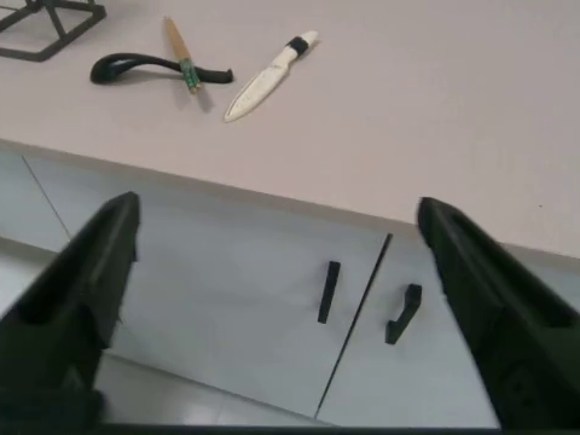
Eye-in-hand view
- From where this photo was taken, how far away is pixel (x=364, y=140), in centimetres?
- Estimated at 40.0 cm.
- Is pixel (x=40, y=150) more in the foreground than pixel (x=309, y=75)? (yes/no)
- Yes
- Determine whether pixel (x=463, y=32) is located at a distance greater than 100 cm from the camera. (yes/no)
- No
- Say whether pixel (x=179, y=39) sits closer to the lens than pixel (x=140, y=315) does. (yes/no)
- Yes
